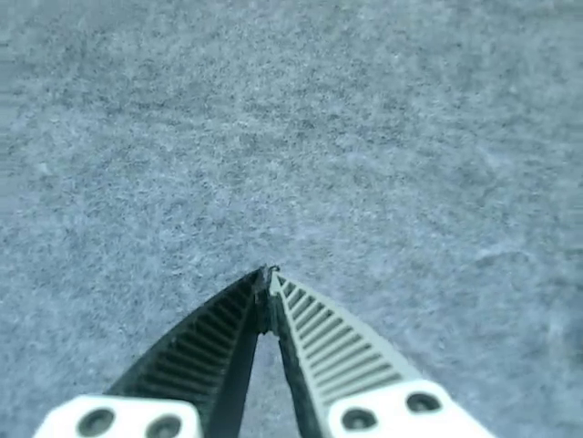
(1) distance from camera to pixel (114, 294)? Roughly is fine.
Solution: 169 mm
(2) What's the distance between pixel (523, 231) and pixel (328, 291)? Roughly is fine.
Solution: 74 mm
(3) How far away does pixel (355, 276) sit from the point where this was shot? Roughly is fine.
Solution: 156 mm
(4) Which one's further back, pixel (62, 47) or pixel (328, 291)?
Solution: pixel (62, 47)
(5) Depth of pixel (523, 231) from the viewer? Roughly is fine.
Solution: 150 mm
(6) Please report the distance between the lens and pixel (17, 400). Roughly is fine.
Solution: 169 mm
